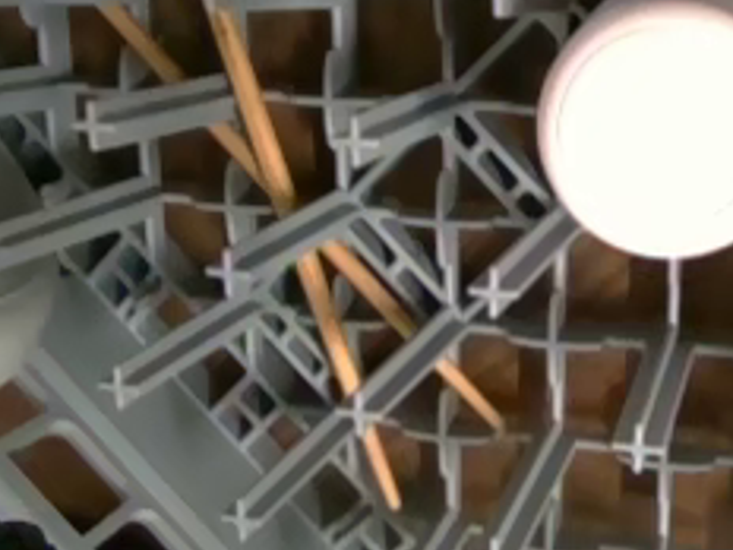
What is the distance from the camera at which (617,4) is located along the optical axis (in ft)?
0.712

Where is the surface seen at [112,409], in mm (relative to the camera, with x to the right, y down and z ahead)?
(-83, 45, 370)

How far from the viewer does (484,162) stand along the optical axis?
13.05 inches

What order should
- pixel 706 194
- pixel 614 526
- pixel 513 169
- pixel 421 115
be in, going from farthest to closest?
1. pixel 614 526
2. pixel 513 169
3. pixel 421 115
4. pixel 706 194

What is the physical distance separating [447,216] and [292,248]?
0.186 feet

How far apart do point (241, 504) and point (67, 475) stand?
89 millimetres

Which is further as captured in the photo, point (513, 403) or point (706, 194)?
point (513, 403)

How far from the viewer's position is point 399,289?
35.6 cm

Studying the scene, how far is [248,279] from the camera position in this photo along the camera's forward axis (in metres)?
0.294

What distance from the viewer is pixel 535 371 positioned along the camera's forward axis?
13.99 inches

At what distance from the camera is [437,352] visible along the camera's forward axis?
0.332m

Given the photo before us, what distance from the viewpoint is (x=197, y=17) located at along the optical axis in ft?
1.185

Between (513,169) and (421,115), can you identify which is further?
(513,169)

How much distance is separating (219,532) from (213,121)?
0.454 feet

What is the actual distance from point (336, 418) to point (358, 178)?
8.2 cm

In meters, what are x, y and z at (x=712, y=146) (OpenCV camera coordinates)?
(0.074, -0.027, 0.211)

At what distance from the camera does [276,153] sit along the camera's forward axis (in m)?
0.341

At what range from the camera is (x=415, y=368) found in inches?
12.67

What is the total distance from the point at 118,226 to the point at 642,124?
20.3 centimetres

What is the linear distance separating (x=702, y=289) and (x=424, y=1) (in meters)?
0.131

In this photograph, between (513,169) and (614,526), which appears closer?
(513,169)

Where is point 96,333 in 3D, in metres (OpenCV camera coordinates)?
(-0.094, 0.020, 0.390)

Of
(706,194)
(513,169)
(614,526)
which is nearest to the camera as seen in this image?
(706,194)
